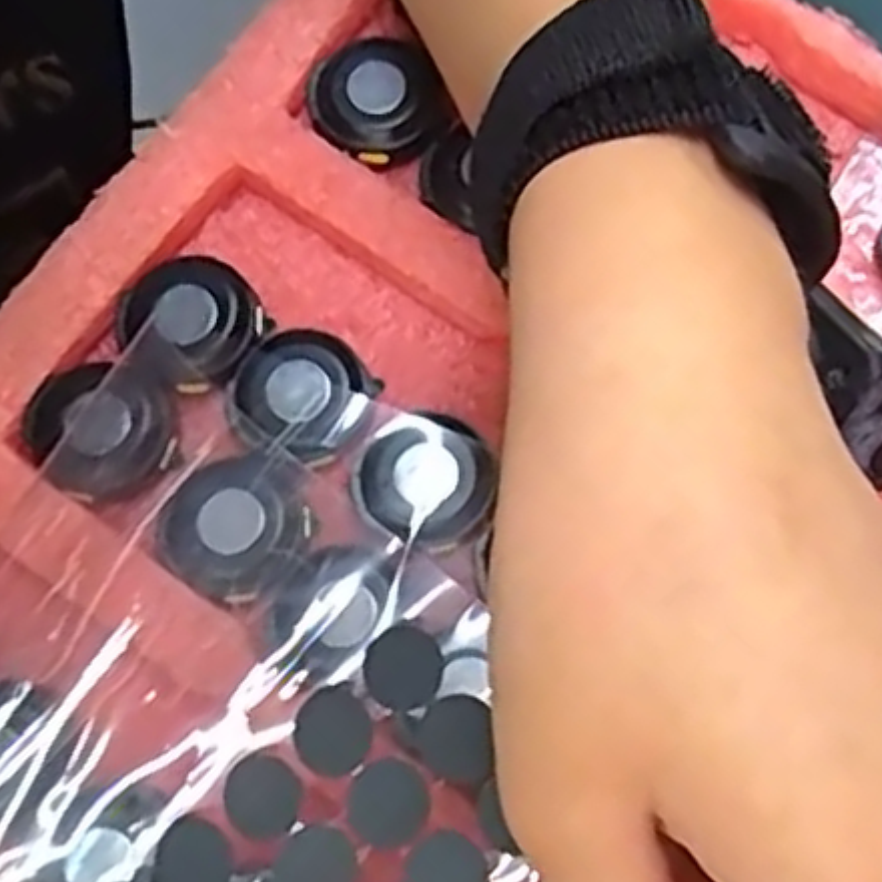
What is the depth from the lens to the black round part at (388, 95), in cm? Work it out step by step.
Edge pixels: (305, 103), (450, 104)
Physical size across the view ~ 3.4 cm
Apparent size = sqrt((450 - 305)**2 + (104 - 103)**2) = 145 px
Focal length ~ 1210 px
Depth = focal length * physical size / apparent size = 1210 * 3.4 / 145 = 28.4 cm
